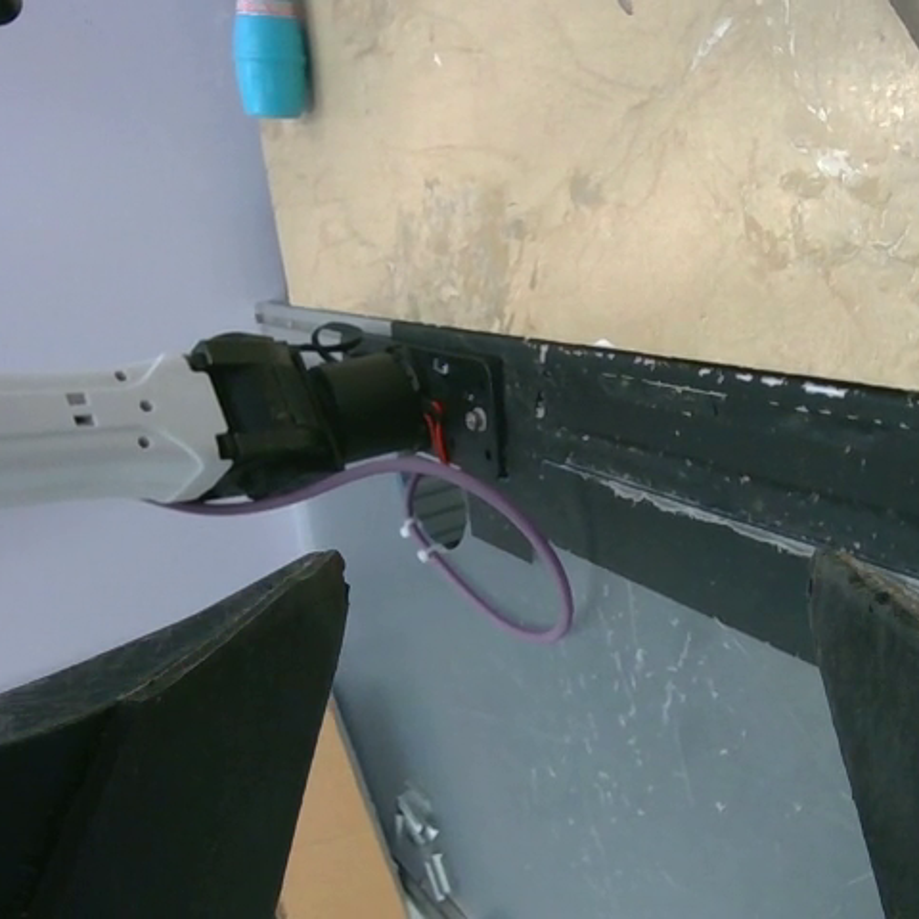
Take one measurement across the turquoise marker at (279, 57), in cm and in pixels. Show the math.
True size: about 4.4 cm
Edges: (237, 61), (305, 56)
Size in the image = sqrt((305 - 237)^2 + (61 - 56)^2) = 68 px
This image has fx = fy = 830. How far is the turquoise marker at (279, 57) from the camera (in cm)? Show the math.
Distance from the camera = focal length * true size / size in the image = 830 * 4.4 / 68 = 53.7 cm
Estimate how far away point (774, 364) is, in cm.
31.4
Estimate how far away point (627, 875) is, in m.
0.483
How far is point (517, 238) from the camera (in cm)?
42.0
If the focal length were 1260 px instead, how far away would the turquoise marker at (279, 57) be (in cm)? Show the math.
Distance from the camera = focal length * true size / size in the image = 1260 * 4.4 / 68 = 81.5 cm
